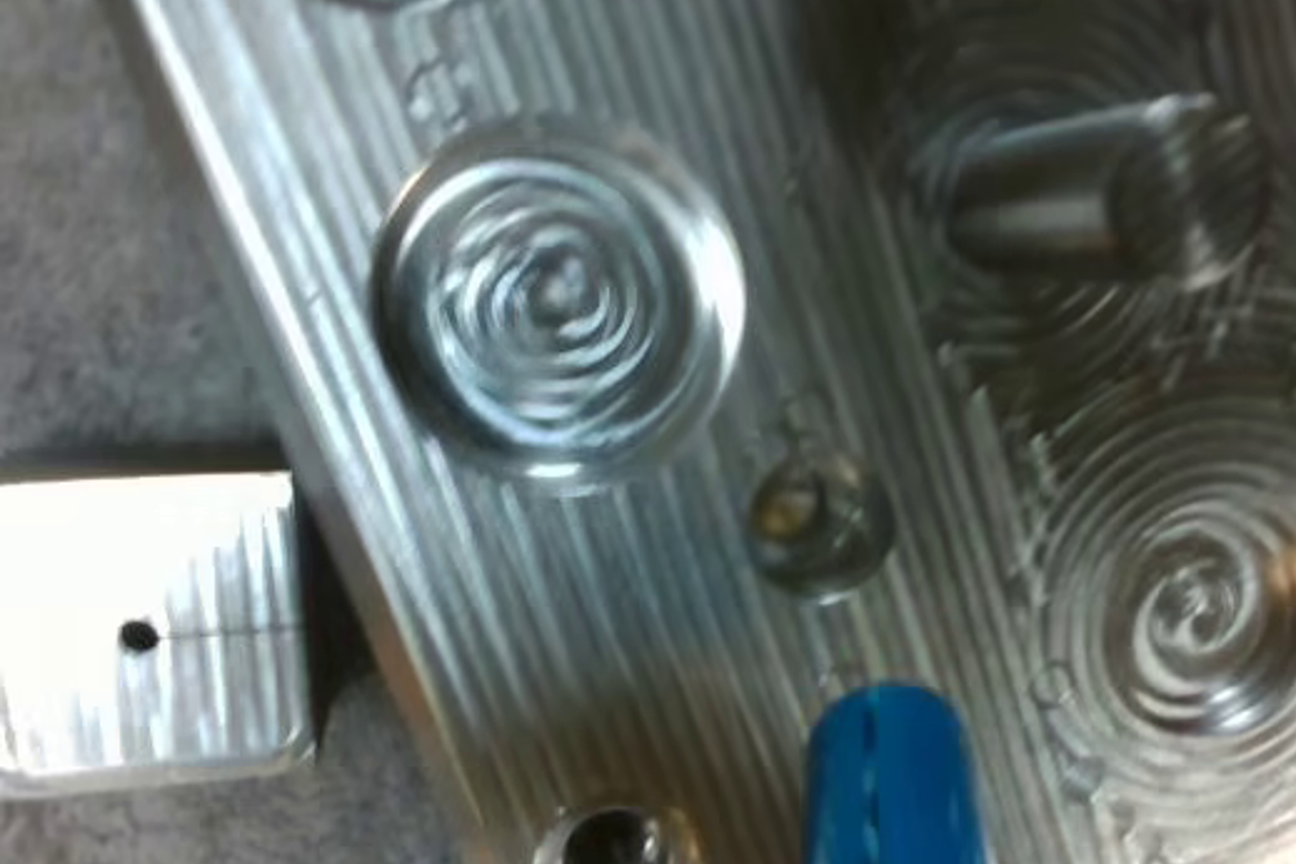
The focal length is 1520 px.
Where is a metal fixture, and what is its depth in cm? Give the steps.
Pixel: (153, 610)
Edge pixels: (140, 478), (158, 782)
Apparent size = √((158 - 140)² + (782 - 478)²) = 305 px
Real size ≈ 3.9 cm
Depth = focal length · real size / apparent size = 1520 · 3.9 / 305 = 19.4 cm
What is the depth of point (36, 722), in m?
0.19
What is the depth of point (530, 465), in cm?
17.3
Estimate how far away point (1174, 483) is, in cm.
19.3
